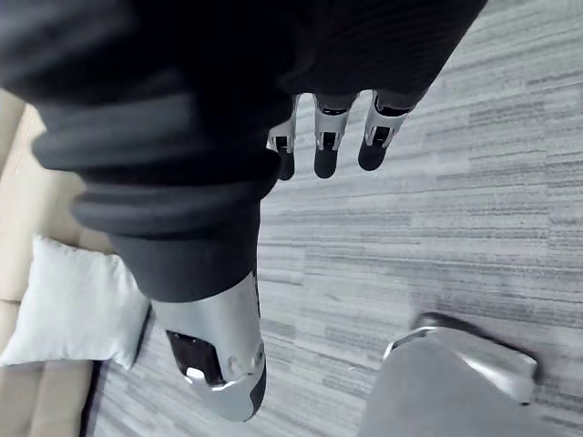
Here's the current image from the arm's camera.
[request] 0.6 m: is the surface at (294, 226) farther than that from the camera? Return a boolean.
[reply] True
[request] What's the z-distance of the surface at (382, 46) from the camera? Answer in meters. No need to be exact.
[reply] The camera is 0.06 m from the surface at (382, 46).
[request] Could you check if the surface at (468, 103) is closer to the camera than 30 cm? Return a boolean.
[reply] False
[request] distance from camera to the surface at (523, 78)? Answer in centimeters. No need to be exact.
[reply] Its depth is about 55 cm.
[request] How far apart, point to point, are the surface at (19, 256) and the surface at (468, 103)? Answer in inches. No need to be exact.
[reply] Straight line: 54 in.
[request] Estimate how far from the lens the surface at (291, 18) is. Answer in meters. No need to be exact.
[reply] Maybe 0.05 m.
